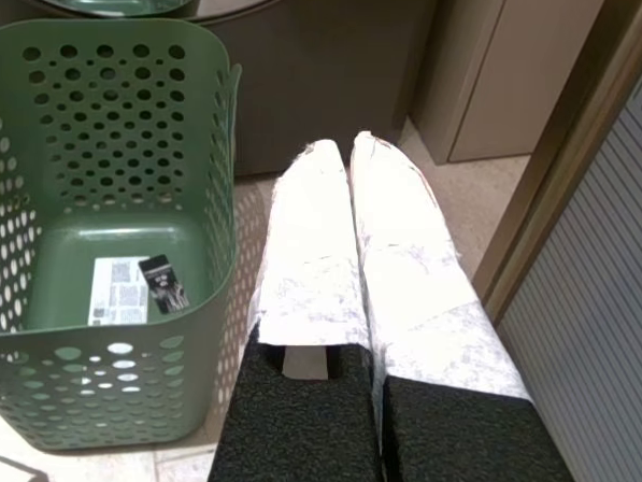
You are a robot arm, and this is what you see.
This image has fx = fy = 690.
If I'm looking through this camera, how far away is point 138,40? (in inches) ~29.0 in
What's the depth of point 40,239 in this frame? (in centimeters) ~87.0 cm
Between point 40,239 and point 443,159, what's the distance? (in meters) ~0.587 m
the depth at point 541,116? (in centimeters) ~102.5 cm
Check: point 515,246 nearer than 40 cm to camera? Nope
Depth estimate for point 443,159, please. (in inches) ~41.6 in
